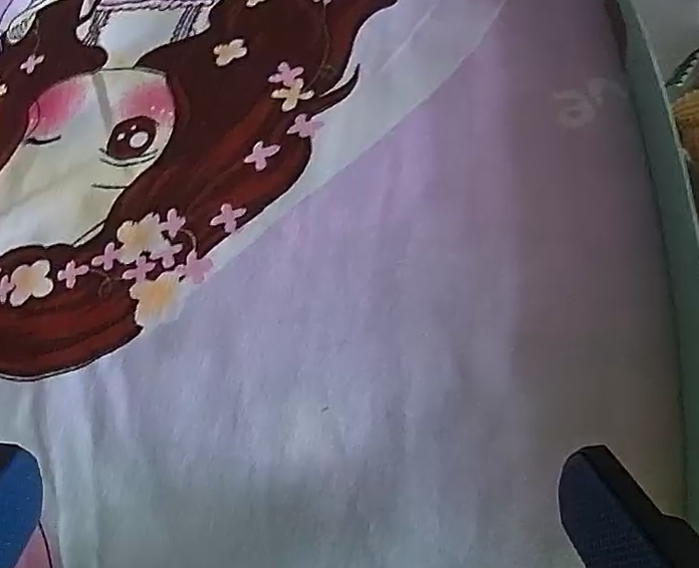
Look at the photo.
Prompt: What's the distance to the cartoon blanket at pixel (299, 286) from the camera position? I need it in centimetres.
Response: 17.2

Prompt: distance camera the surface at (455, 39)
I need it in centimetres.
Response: 19.9

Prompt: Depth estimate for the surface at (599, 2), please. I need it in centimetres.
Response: 20.0

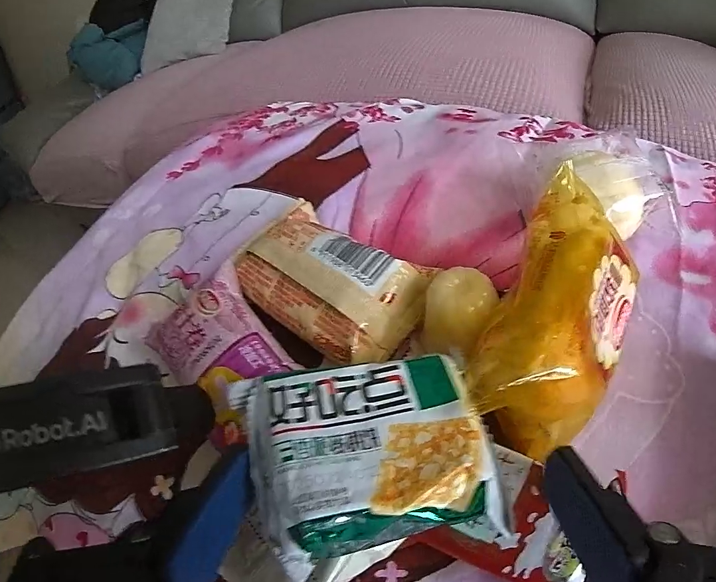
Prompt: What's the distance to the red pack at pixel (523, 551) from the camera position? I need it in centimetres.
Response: 9.3

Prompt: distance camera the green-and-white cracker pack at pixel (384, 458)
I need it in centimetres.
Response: 9.8

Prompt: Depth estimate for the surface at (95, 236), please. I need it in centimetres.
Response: 31.6

